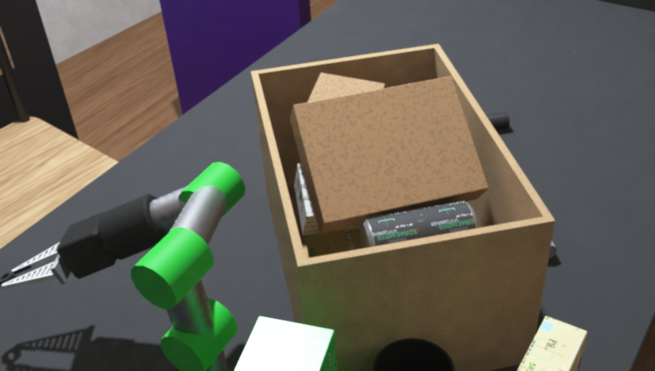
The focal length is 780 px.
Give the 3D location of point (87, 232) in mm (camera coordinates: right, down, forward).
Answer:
(-276, 54, 893)

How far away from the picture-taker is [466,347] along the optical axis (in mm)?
868

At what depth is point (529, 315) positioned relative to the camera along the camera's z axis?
856 mm

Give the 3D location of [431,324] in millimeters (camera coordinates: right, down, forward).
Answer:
(111, 149, 832)

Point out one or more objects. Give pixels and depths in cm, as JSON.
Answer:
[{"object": "box", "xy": [386, 152], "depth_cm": 87.4}]

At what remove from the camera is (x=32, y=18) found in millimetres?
2075

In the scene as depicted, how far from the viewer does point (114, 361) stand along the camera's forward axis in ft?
3.095

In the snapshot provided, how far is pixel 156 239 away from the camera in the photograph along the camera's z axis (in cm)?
88.7

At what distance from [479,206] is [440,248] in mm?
230

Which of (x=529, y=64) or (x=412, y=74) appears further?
(x=529, y=64)

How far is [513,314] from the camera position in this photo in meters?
0.849

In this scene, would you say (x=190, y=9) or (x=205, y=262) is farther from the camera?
(x=190, y=9)

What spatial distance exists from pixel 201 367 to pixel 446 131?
1.244 ft

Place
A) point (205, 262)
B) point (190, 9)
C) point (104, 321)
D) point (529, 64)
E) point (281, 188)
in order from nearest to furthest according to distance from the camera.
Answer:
point (205, 262) < point (281, 188) < point (104, 321) < point (529, 64) < point (190, 9)

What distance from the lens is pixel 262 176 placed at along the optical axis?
1.215m

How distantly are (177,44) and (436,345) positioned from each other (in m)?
1.891

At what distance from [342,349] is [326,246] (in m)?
0.167

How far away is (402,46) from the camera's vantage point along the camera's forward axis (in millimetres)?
1515
